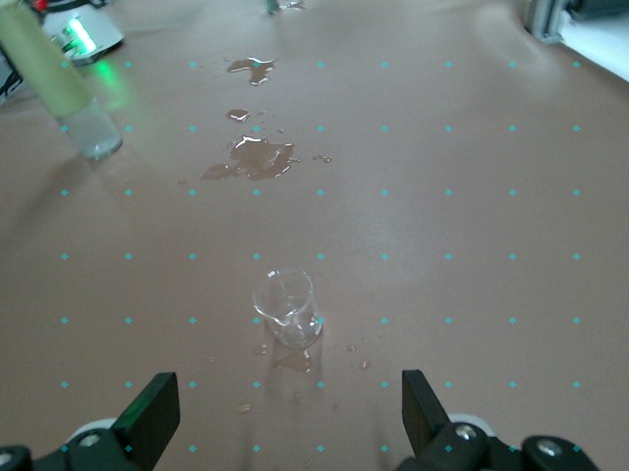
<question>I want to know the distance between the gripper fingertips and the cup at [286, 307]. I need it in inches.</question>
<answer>8.4</answer>
